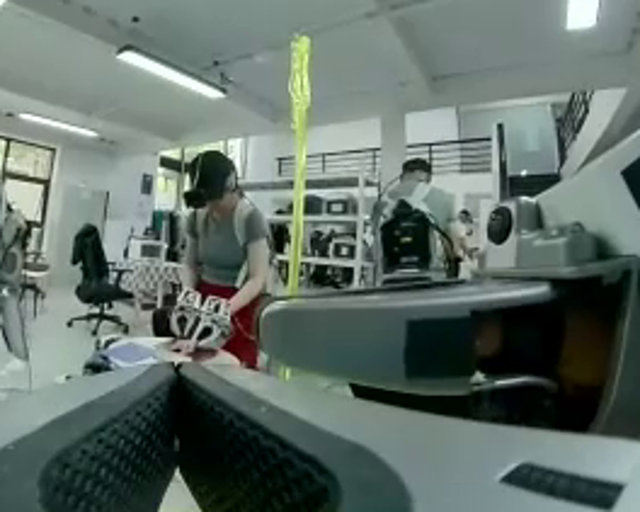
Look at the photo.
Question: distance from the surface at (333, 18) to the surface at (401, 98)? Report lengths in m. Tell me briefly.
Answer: ~1.59 m

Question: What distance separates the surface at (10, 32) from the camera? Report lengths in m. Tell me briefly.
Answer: The depth is 2.17 m.

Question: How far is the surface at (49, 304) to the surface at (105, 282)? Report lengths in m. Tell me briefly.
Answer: About 1.39 m.

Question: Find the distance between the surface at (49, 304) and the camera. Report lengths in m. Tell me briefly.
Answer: 3.99 m from the camera.

